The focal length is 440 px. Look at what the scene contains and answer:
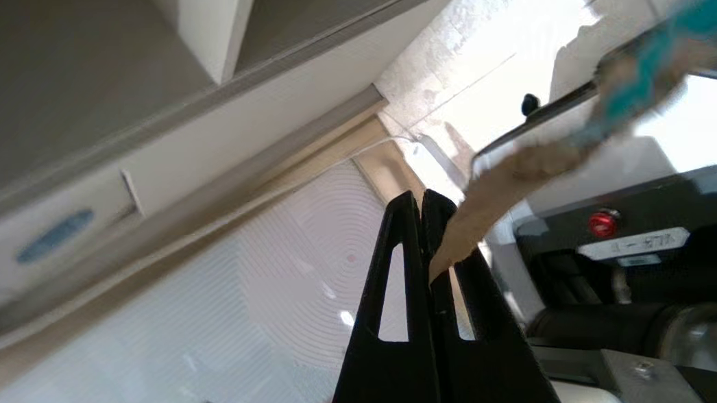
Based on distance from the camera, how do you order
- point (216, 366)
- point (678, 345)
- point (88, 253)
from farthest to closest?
point (216, 366)
point (88, 253)
point (678, 345)

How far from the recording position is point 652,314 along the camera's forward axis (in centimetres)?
34.5

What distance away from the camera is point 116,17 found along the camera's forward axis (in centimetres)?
45.9

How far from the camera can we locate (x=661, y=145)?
13.60 inches

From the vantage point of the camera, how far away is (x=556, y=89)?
2.228ft

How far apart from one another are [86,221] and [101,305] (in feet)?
0.848

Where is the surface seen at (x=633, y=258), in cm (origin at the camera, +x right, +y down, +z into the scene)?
(28.3, 5.8, 43.6)

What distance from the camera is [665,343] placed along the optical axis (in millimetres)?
316

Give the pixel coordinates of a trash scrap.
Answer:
(524, 170)

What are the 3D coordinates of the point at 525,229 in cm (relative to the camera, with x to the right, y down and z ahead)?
(20.6, 3.5, 53.3)

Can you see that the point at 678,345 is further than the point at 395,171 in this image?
No

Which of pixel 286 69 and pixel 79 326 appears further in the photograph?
pixel 79 326

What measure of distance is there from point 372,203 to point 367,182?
53 mm

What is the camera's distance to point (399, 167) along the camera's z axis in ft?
3.704

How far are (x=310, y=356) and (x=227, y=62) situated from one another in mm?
702

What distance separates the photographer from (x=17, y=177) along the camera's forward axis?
0.410m

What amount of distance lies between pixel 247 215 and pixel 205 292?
0.589 feet

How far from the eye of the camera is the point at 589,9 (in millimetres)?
575
